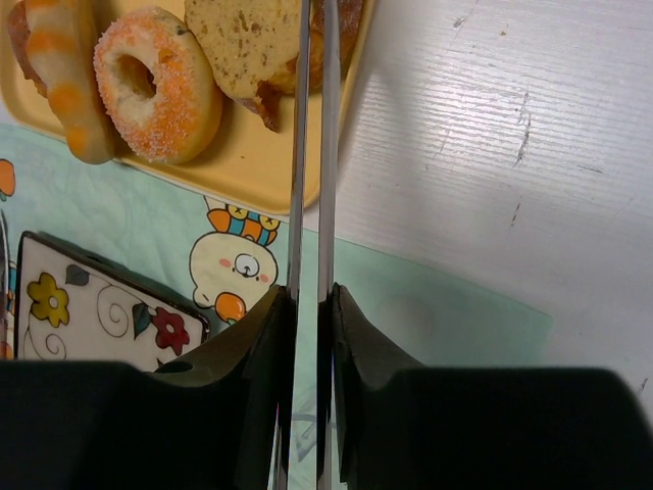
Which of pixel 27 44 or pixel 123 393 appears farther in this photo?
pixel 27 44

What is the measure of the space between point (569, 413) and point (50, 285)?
0.413m

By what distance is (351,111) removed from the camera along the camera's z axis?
22.6 centimetres

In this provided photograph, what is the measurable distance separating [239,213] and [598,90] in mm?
208

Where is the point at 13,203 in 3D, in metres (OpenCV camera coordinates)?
(-0.291, -0.044, 0.366)

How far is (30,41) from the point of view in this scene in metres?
0.240

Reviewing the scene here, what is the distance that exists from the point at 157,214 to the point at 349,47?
182mm

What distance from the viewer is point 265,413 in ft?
0.321

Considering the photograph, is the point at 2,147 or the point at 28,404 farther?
the point at 2,147

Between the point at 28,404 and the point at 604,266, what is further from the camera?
the point at 604,266

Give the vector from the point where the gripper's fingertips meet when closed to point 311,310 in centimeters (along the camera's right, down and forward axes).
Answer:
(-0.3, 2.2, 10.9)

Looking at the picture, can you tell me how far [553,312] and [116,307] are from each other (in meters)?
0.308

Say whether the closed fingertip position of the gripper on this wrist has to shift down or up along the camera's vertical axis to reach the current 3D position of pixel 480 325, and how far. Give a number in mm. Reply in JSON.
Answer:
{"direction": "down", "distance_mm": 24}

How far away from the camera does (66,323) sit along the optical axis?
1.152 ft

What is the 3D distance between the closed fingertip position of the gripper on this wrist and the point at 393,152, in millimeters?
110

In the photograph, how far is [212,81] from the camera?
228 mm

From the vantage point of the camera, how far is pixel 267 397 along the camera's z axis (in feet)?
0.325

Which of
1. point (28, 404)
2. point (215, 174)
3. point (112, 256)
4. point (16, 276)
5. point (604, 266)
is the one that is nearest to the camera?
point (28, 404)

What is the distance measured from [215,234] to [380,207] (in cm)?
11.9

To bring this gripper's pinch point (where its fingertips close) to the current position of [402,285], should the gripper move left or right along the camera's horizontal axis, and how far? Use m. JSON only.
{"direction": "right", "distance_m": 0.050}

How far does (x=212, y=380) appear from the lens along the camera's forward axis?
0.062 m

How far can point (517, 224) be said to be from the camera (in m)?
0.203

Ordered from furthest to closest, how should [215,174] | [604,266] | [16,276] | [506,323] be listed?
[16,276] > [215,174] > [506,323] > [604,266]

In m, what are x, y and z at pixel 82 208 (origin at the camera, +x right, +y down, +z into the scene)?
(-0.203, -0.035, 0.329)

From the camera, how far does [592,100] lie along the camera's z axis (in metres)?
0.182

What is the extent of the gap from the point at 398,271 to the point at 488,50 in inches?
4.81

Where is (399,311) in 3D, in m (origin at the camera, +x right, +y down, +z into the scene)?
(0.043, 0.036, 0.235)
